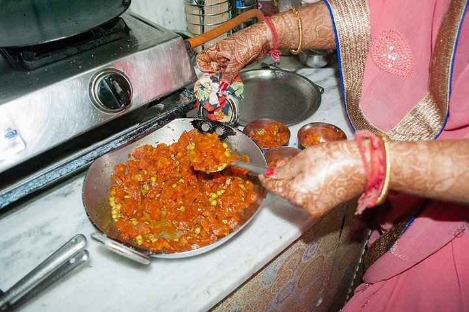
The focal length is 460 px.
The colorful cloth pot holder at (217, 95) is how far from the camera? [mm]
~746 millimetres

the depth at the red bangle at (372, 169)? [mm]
~526 millimetres

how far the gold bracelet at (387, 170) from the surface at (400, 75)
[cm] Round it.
~23 centimetres

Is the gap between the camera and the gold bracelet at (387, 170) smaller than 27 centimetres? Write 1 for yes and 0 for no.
0

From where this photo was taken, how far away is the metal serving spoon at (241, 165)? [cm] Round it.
~64 centimetres

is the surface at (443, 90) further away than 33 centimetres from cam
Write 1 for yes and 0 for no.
1

